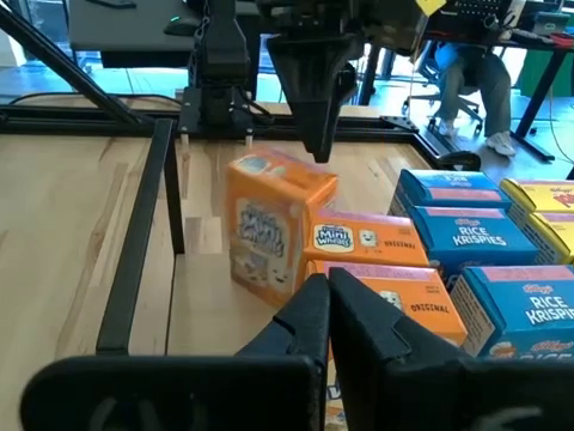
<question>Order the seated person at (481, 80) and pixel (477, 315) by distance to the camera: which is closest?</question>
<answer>pixel (477, 315)</answer>
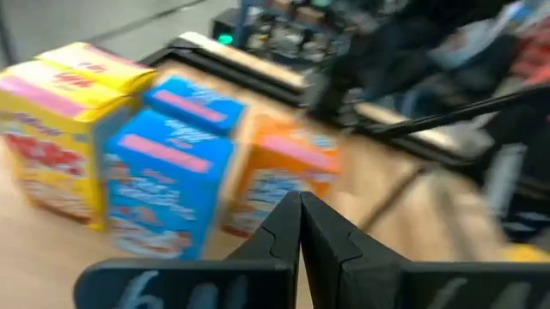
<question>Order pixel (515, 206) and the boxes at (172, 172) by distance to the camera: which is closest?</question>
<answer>boxes at (172, 172)</answer>
